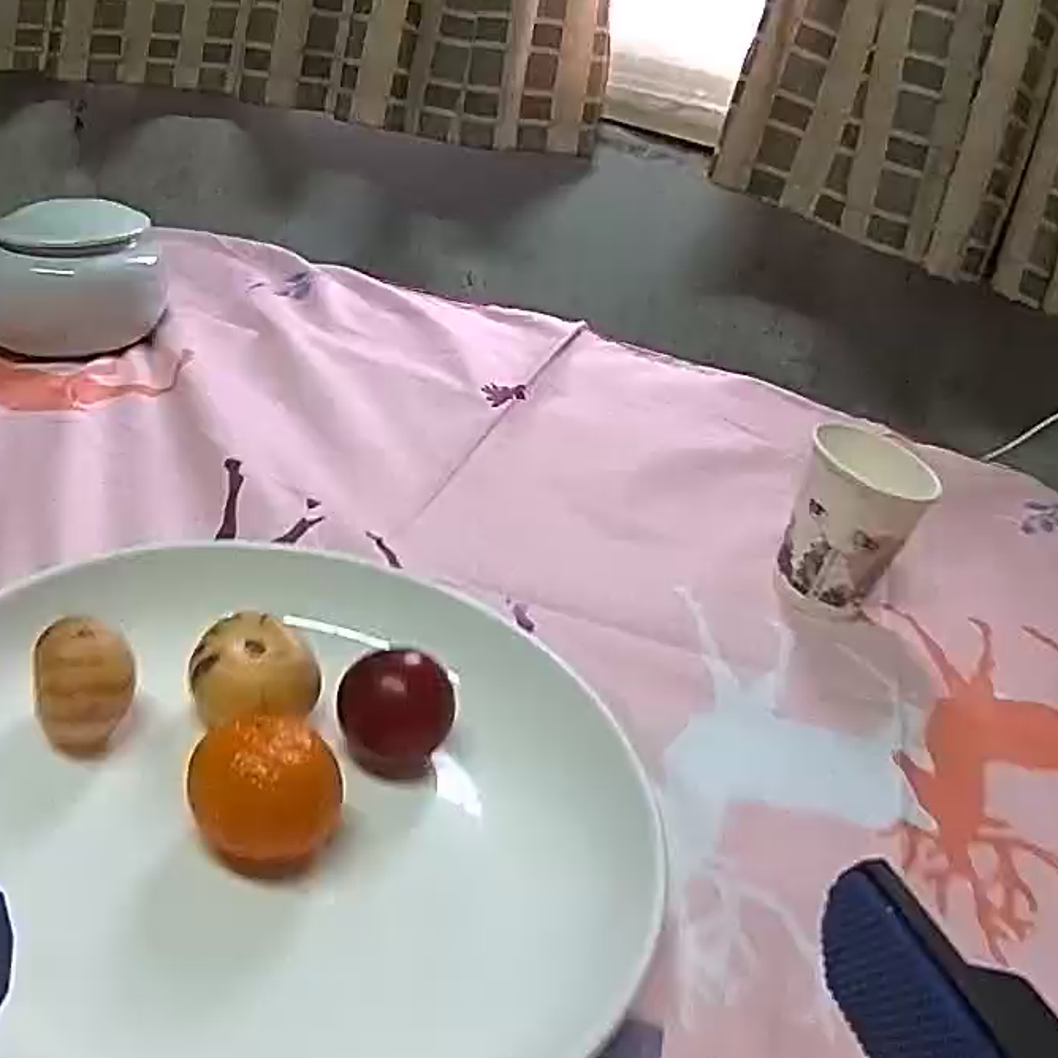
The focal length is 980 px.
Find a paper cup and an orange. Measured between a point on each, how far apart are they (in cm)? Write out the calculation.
Paper cup: pixel (862, 501), depth ≈ 42.6 cm
Orange: pixel (263, 780), depth ≈ 27.7 cm
Offset across the image ≈ 27.2 cm
Depth offset = 42.6 − 27.7 = 14.9 cm
Total distance = √(offset across the image² + depth offset²) = √(27.2² + 14.9²) = 31.0 cm
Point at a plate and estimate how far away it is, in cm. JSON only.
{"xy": [342, 1023], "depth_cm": 25.5}
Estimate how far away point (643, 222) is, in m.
1.103
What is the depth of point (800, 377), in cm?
112.3
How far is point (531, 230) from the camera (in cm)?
115.9
